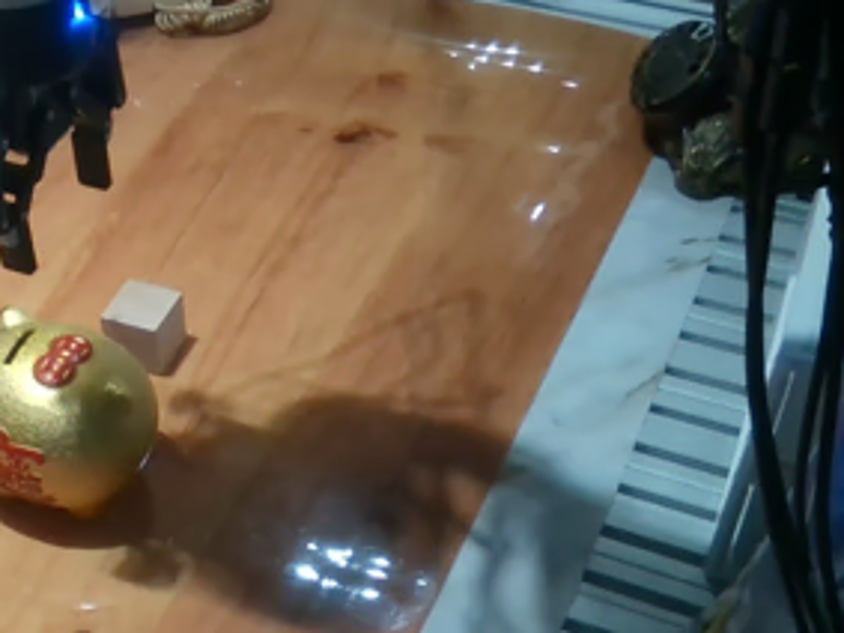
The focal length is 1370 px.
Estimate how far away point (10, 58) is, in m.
0.714
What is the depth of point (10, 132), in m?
0.744
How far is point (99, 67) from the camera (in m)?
0.814
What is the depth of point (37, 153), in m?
0.759
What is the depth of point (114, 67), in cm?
81.5
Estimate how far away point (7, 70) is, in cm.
71.9
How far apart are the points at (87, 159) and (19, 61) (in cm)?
13.7
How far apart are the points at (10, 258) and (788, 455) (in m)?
0.441
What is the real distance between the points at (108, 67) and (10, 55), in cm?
10.9
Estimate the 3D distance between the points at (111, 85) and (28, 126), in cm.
9.0
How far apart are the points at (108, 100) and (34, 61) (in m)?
0.120
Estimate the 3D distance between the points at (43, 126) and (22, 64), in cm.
4.5
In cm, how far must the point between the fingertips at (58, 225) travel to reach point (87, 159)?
4.8
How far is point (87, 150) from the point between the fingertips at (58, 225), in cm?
5.1
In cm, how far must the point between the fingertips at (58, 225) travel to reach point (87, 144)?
5.3
